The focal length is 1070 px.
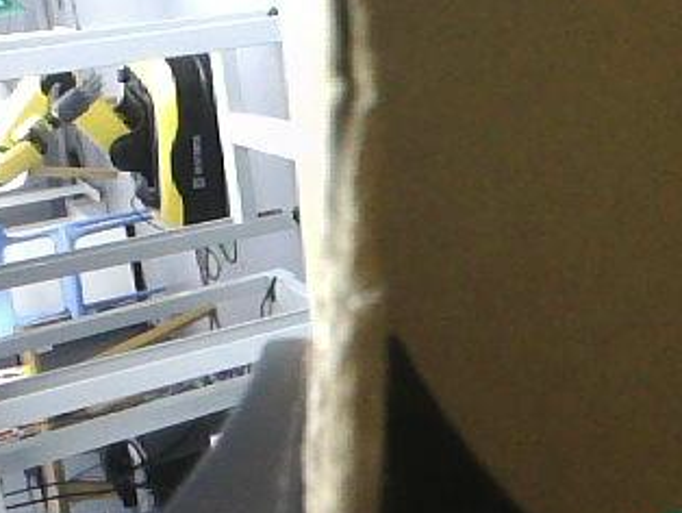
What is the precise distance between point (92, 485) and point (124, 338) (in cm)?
51.6

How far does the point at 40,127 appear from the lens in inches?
124.75

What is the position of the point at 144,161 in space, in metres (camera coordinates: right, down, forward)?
(-0.619, -0.297, 3.363)

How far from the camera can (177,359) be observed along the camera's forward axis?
187.3 cm

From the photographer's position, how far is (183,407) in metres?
2.046

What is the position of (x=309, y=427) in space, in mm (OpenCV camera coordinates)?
(-3, 15, 96)

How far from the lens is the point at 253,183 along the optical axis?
288.0 cm

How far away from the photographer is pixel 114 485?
7.628 feet

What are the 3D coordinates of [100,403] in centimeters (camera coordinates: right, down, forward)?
(-40.5, 24.5, 185.5)

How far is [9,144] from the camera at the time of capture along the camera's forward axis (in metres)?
3.127

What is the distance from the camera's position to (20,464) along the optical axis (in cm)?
190.2

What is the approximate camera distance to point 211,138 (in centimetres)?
300.4

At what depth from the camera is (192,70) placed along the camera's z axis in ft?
9.638

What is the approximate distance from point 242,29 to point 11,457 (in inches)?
32.87
